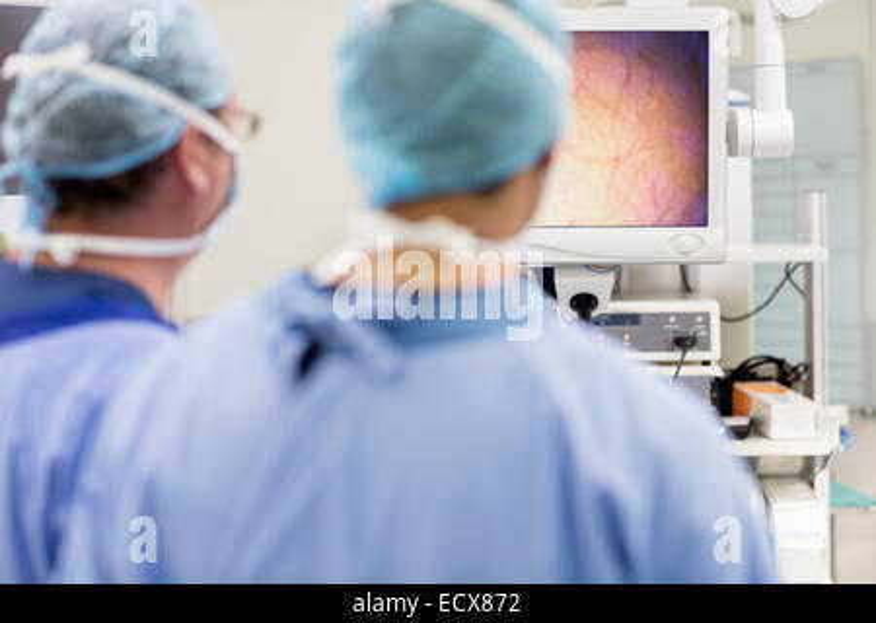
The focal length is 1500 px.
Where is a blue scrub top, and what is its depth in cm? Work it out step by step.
Position in the image: (405, 460)
Endpoints: (96, 448), (750, 477)
Apparent span = √((750 - 96)² + (477 - 448)²) = 655 px
Real span ≈ 54.4 cm
Distance from the camera = focal length · real span / apparent span = 1500 · 54.4 / 655 = 124.6 cm
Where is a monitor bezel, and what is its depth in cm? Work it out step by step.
Position in the image: (717, 156)
Endpoints: (631, 263), (688, 8)
Apparent span = √((688 - 631)² + (263 - 8)²) = 261 px
Real span ≈ 34.6 cm
Distance from the camera = focal length · real span / apparent span = 1500 · 34.6 / 261 = 198.9 cm
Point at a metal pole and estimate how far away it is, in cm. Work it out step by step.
Position in the image: (816, 298)
Endpoints: (814, 191), (820, 409)
Apparent span = √((820 - 814)² + (409 - 191)²) = 218 px
Real span ≈ 31.9 cm
Distance from the camera = focal length · real span / apparent span = 1500 · 31.9 / 218 = 219.5 cm
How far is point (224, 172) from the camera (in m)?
1.495
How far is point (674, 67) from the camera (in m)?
1.965
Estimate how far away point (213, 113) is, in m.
1.499
